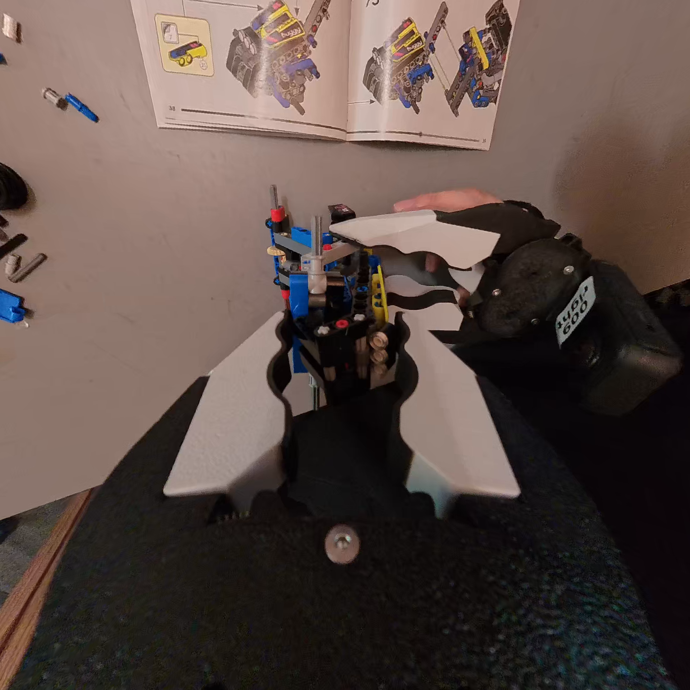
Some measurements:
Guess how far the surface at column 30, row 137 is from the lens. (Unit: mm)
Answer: 191 mm
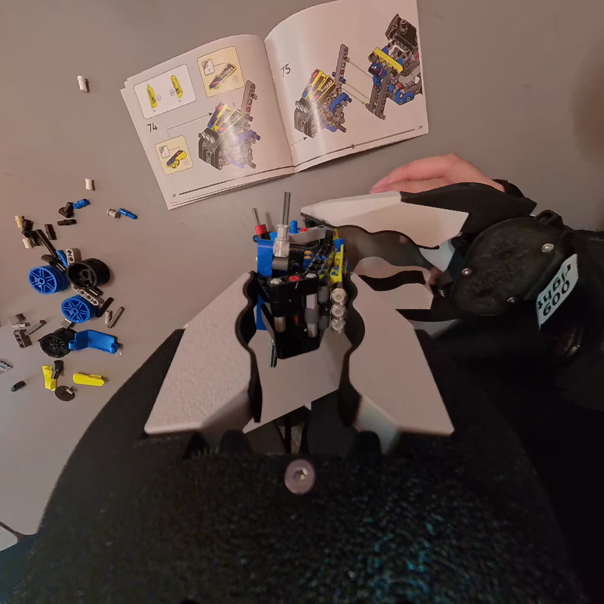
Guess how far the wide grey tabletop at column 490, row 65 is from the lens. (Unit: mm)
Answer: 220 mm
